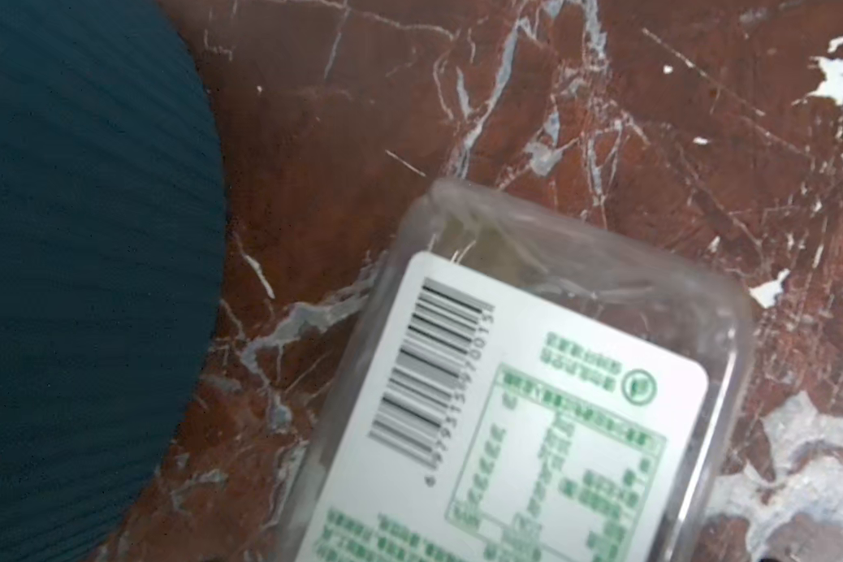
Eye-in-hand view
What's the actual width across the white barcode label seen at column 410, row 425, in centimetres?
1.3 cm
